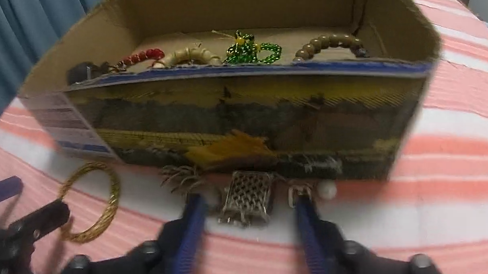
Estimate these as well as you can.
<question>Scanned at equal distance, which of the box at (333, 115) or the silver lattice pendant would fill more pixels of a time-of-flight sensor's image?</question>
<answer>the box</answer>
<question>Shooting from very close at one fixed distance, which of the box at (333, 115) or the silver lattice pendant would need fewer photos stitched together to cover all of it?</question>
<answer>the silver lattice pendant</answer>
